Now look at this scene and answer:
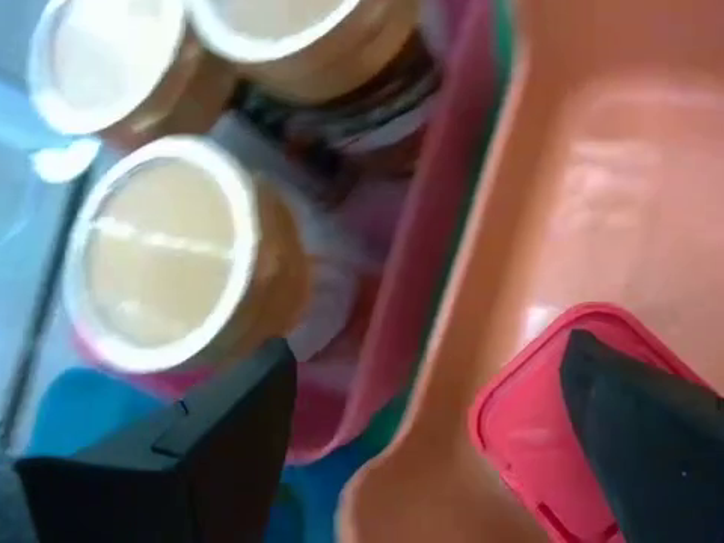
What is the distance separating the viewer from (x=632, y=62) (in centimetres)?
17.7

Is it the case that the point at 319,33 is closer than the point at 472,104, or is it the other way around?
the point at 319,33

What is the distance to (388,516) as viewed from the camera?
12.4cm

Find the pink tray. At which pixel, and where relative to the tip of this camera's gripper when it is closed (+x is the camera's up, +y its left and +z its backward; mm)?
[424, 227], offset (33, -4, -36)

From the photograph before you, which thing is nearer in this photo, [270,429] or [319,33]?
[270,429]

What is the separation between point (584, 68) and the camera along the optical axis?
18.3cm

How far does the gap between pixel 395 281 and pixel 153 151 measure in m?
0.070

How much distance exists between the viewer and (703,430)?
0.205 feet

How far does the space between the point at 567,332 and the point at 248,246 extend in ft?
0.241

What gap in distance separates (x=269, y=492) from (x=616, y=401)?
0.207ft

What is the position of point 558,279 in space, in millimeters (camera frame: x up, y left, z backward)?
(-3, -73, -178)

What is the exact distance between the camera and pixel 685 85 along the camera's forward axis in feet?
0.556

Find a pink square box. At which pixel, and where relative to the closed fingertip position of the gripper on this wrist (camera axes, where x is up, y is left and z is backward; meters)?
[554, 395], offset (-0.007, -0.027, 0.005)

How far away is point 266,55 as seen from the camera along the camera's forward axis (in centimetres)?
12.6

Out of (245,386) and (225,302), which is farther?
(225,302)

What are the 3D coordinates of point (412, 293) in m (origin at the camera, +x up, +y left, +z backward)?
(-0.007, -0.015, -0.145)

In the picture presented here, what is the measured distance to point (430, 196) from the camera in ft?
0.476

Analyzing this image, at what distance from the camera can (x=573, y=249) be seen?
178 millimetres
